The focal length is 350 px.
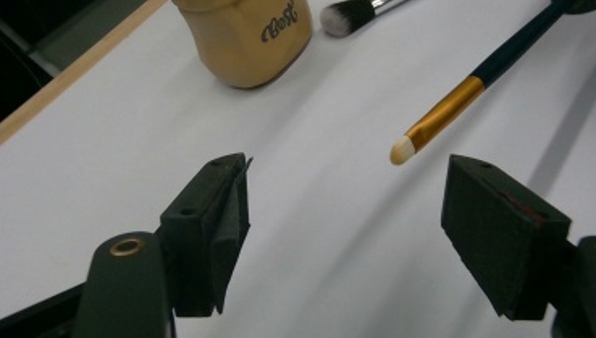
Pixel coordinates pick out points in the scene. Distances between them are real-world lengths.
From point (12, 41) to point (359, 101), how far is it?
5.107ft

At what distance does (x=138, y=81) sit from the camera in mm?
306

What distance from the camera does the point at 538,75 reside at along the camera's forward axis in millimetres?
174

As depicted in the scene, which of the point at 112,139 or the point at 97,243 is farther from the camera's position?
the point at 112,139

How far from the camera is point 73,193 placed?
0.810ft

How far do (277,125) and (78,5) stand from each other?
1.543 m

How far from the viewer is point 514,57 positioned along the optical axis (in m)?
0.121

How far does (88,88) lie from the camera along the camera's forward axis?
1.088 ft

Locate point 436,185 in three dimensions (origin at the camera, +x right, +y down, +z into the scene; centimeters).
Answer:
(6.4, 0.7, 15.9)

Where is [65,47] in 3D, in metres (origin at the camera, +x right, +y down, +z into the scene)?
(-0.906, -0.474, 1.391)

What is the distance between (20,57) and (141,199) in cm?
152.7

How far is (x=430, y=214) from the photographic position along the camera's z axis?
15.3 centimetres

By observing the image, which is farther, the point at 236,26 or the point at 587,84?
the point at 236,26

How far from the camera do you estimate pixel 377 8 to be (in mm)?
236

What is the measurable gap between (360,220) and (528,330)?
0.244 ft

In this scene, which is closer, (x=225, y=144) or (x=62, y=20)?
(x=225, y=144)

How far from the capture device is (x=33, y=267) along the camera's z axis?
0.218m

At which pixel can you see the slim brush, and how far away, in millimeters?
(441, 115), 107 millimeters
